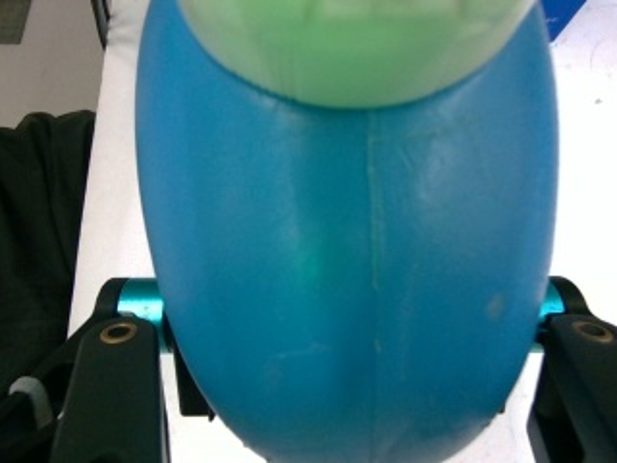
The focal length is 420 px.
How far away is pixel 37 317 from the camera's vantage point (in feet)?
0.991

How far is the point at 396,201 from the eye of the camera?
52 millimetres

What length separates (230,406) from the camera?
0.208 ft

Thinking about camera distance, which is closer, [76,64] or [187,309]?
[187,309]

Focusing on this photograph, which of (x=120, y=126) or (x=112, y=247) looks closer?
(x=112, y=247)

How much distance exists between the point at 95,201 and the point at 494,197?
1.083ft

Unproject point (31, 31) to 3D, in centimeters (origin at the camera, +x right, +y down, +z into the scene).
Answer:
(-80.1, -57.8, 115.6)

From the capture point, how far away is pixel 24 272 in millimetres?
310

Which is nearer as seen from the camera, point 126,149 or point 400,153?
point 400,153

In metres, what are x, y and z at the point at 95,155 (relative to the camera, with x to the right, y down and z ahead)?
(-0.176, -0.063, 0.334)

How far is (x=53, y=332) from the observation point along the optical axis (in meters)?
0.301

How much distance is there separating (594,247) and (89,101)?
1166 millimetres

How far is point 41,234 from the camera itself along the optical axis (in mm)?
326

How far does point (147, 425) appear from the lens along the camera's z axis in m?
0.049

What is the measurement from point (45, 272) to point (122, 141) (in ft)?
0.397

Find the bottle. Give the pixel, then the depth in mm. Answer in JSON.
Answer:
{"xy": [348, 269], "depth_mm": 53}

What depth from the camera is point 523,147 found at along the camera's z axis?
55mm
